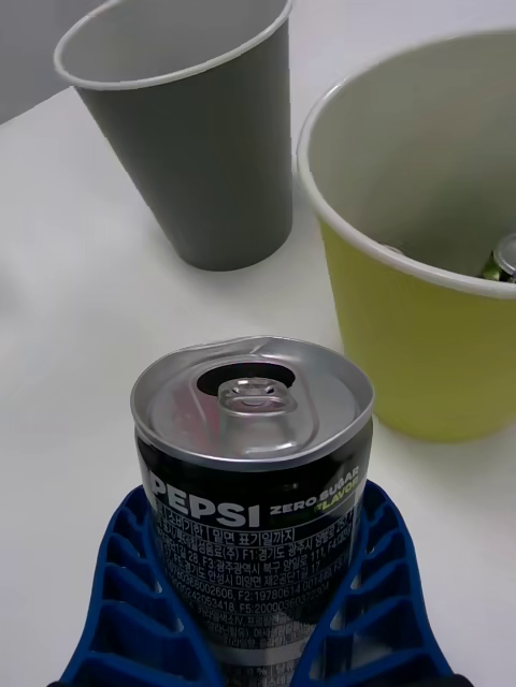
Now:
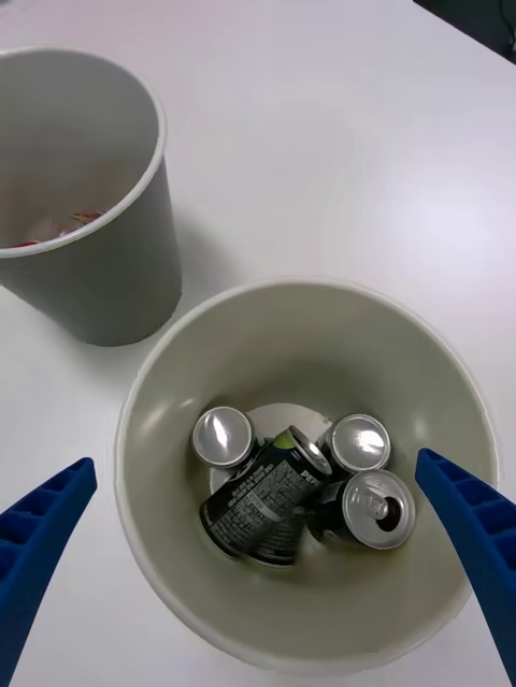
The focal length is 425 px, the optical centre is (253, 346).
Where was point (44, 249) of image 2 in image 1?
[201, 71]
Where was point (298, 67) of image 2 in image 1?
[376, 44]
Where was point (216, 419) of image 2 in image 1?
hidden
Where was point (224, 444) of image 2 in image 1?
hidden
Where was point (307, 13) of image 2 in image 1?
[377, 8]
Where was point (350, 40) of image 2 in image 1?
[423, 15]
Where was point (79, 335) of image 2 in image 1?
[206, 252]
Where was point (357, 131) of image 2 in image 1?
hidden
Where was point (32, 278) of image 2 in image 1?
[183, 127]
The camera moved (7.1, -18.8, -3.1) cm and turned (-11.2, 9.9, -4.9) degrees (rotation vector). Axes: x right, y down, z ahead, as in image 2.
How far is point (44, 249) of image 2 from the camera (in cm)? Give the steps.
Match in image 1: (201, 71)
Lens distortion: too large to triangulate
Depth by eye ≈ 27.2 cm
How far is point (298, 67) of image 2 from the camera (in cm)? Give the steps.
Match in image 1: (376, 44)
Lens distortion: too large to triangulate
Depth by eye ≈ 65.1 cm
